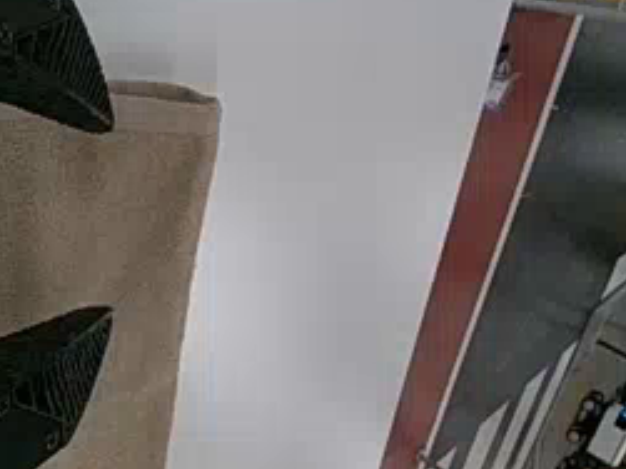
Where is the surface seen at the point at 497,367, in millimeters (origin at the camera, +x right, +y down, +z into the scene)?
(1439, 1042, 4250)

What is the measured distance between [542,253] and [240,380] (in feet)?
12.532

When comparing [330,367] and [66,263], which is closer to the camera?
[66,263]

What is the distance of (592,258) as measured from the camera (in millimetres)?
5169

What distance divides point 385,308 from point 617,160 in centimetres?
456.4

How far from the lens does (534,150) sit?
2989 mm

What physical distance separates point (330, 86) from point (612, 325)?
315.51 inches

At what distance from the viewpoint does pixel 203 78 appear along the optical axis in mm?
340

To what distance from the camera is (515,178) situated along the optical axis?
292.9 centimetres

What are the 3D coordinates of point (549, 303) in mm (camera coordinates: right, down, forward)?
(2040, 591, 4679)

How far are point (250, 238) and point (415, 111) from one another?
0.202 m

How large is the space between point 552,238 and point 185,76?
4020 millimetres

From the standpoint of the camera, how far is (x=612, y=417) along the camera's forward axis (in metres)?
7.621

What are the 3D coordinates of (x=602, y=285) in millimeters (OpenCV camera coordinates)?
(3269, 578, 6128)

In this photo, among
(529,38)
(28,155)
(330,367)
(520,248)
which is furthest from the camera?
(520,248)

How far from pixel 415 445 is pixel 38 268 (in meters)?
3.603

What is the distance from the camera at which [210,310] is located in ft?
1.390

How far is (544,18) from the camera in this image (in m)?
2.416

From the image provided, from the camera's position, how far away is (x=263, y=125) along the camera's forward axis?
1.270ft

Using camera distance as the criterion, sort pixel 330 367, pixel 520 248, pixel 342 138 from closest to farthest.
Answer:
pixel 342 138, pixel 330 367, pixel 520 248

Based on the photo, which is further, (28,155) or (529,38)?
(529,38)

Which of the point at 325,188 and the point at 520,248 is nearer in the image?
the point at 325,188

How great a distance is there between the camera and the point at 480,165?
8.352 feet
